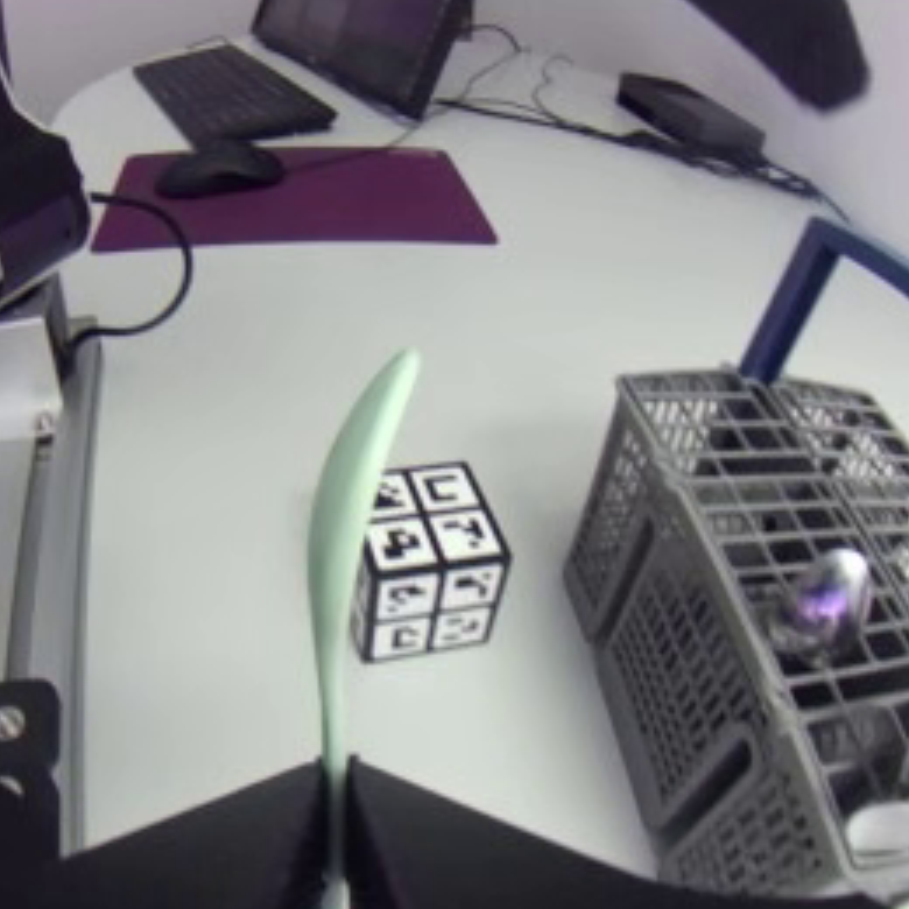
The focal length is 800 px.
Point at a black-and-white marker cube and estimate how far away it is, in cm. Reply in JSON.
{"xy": [435, 554], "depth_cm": 32.0}
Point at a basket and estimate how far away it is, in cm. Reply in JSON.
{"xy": [753, 473], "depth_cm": 28.8}
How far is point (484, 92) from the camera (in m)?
1.01
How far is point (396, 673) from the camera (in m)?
0.35
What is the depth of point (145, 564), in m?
0.39
